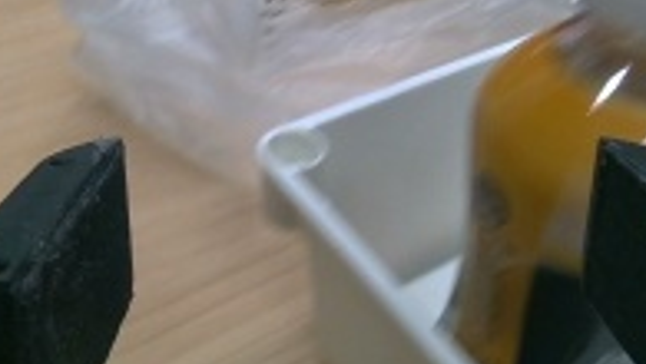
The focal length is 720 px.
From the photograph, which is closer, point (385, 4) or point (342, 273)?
point (342, 273)

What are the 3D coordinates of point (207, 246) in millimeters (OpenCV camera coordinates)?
(-45, 25, 279)

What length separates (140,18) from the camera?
0.861ft

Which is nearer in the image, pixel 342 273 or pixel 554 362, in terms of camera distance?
pixel 554 362

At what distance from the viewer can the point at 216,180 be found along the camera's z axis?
0.306 m

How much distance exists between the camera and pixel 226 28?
263 mm

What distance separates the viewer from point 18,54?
0.369 metres

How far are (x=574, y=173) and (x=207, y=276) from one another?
165 millimetres

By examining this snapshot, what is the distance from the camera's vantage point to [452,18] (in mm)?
239

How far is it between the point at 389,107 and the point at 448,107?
0.026m

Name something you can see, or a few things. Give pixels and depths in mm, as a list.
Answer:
- tray wall (359, 160): 226 mm
- bottle (644, 81): 136 mm

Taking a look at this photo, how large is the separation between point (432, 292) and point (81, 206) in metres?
0.199

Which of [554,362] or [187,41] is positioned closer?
[554,362]

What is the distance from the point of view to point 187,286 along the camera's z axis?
26.4 cm

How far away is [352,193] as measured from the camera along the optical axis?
0.759 feet

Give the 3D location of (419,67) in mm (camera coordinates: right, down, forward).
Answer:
(31, -38, 236)

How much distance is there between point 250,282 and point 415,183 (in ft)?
0.234

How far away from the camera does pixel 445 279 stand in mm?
271
